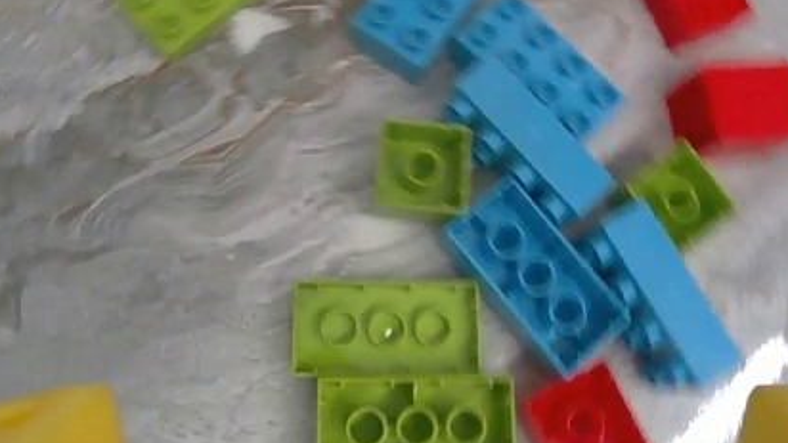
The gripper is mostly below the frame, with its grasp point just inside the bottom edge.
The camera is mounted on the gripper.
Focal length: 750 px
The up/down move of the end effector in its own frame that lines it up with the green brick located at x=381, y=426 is 114 mm down.
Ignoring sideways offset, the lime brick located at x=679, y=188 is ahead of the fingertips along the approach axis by 175 mm.
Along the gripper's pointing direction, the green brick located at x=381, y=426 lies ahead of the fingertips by 110 mm.
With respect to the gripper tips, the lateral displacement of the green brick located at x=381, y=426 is 15 mm to the left.
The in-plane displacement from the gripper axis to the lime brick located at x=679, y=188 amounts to 93 mm to the right and 61 mm down.
